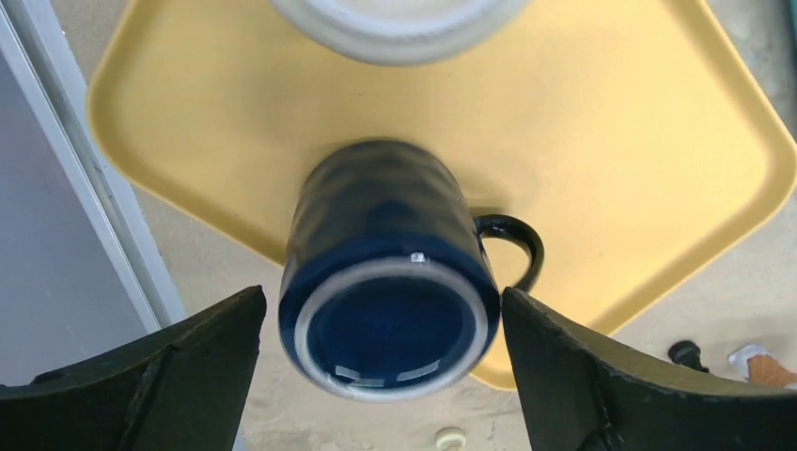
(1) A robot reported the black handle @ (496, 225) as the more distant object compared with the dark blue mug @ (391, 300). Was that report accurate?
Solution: yes
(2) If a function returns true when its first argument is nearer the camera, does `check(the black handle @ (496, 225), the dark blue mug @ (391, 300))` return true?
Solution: no
